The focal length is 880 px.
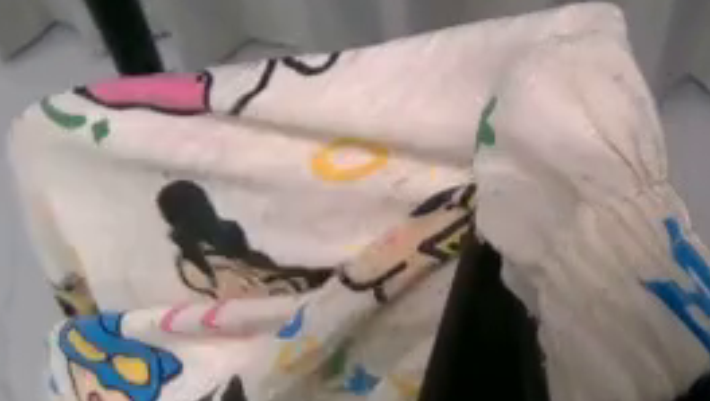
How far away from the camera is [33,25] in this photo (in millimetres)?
1720

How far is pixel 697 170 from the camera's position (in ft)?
4.738

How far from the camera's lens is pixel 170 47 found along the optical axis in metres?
1.698

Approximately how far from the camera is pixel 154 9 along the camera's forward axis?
62.97 inches

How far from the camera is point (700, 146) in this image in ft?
4.838

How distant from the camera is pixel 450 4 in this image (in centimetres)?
150.3

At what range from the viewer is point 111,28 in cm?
77.0

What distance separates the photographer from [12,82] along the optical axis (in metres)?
1.696
